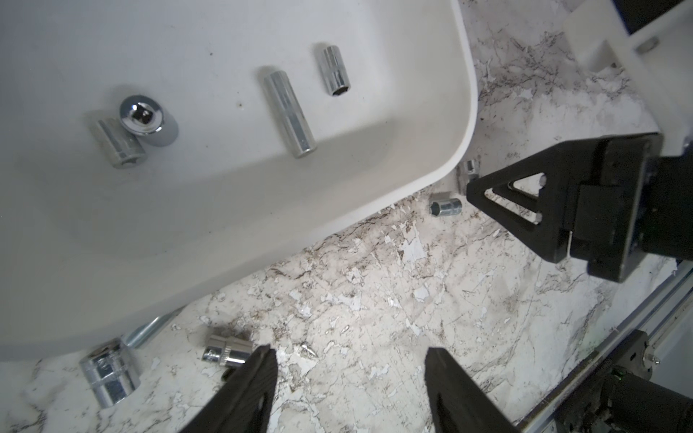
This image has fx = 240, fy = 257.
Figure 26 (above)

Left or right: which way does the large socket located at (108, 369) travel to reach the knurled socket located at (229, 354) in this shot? right
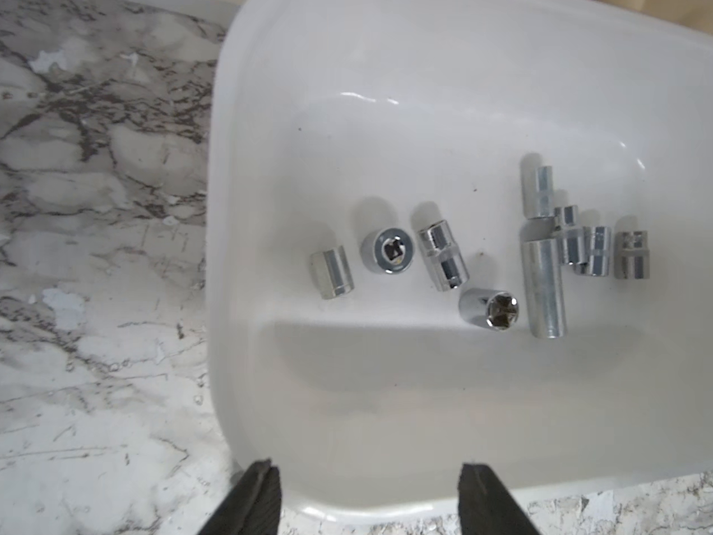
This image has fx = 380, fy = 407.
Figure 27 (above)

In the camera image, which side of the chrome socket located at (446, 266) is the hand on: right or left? left
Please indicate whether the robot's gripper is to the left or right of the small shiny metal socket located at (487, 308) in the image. left
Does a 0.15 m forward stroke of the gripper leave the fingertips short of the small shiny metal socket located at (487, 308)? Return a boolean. false
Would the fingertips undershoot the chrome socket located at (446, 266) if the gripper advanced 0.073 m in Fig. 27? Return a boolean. true
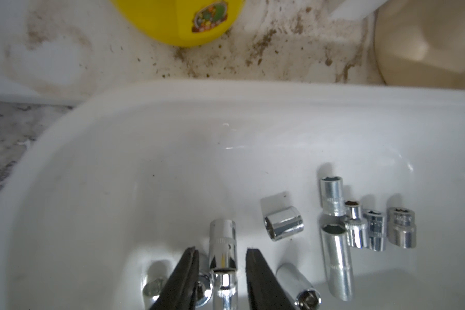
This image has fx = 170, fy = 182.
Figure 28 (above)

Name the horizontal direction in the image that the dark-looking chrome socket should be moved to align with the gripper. left
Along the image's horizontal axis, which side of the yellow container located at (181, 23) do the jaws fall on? right
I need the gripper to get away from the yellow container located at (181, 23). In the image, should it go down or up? down
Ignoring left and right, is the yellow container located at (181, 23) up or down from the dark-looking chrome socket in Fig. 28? up
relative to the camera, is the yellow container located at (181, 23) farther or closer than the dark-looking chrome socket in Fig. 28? closer
